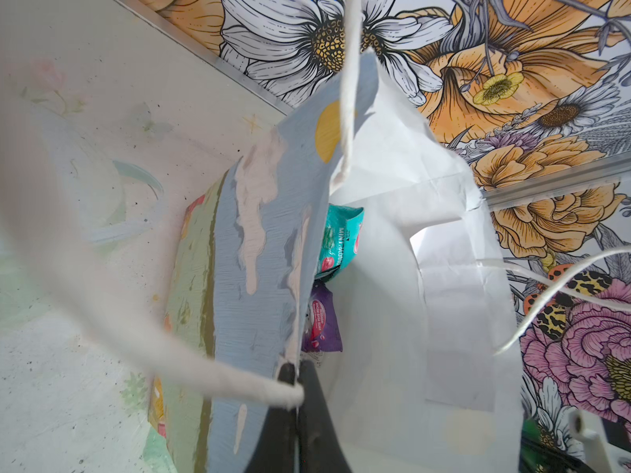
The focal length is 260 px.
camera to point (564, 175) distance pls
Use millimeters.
627 millimeters
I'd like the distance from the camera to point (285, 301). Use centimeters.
11.1 centimeters
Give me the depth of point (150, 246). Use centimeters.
27.7 centimeters
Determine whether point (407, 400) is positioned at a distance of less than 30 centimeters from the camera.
yes
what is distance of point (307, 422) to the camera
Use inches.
2.7 inches
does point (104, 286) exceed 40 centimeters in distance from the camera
no
